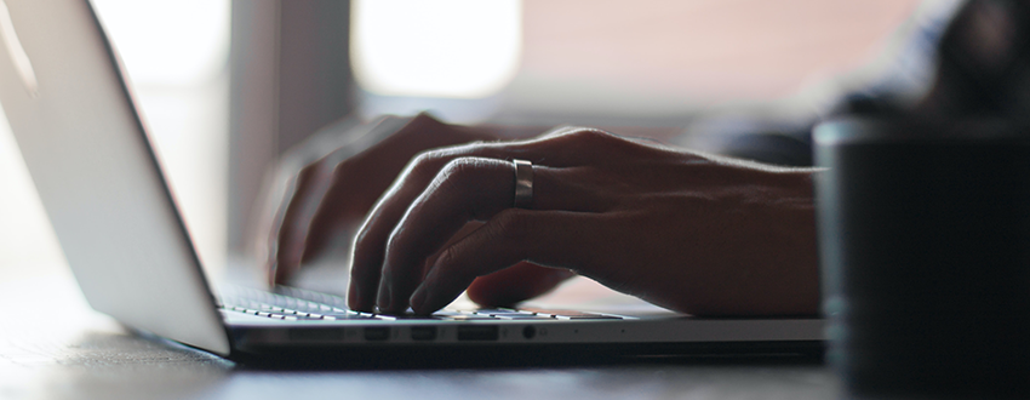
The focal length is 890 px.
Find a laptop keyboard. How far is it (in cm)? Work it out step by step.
Location: (336, 309)
Edges: (223, 302), (619, 316)
Size in pixels = sqrt((619 - 223)**2 + (316 - 302)**2) = 396 px
Physical size ~ 12.5 cm
Distance from the camera = focal length * physical size / size in pixels = 890 * 12.5 / 396 = 28.1 cm
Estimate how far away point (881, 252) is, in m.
0.143
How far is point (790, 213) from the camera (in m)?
0.262
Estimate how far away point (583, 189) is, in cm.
26.4
